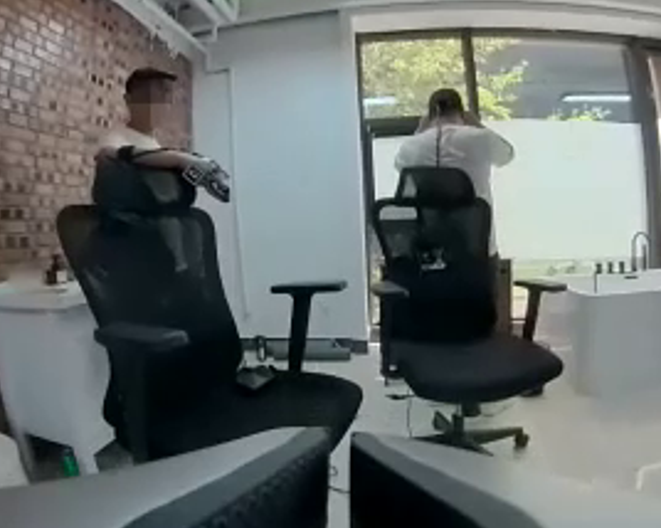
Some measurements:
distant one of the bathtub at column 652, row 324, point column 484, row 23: point column 484, row 23
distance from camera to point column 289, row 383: 3.4 ft
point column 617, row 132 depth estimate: 8.6 ft
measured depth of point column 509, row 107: 9.1 ft
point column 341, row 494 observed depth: 4.1 ft
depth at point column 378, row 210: 4.9 ft
